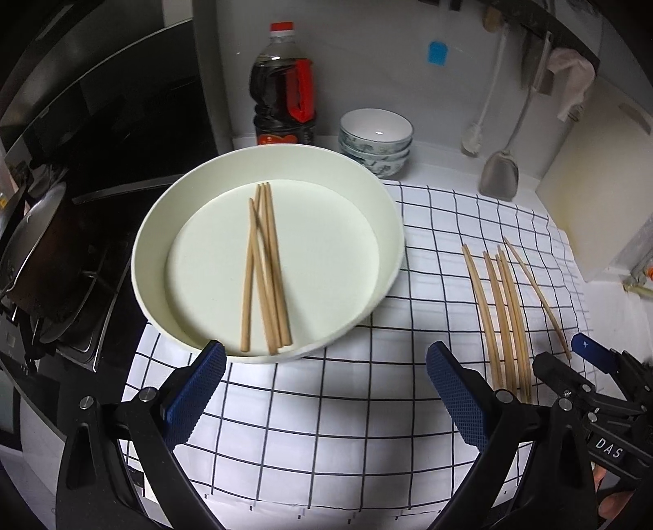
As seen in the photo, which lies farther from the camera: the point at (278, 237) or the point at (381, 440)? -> the point at (278, 237)
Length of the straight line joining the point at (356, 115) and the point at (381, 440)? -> about 46cm
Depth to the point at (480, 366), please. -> about 24cm
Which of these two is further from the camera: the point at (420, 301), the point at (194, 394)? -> the point at (420, 301)
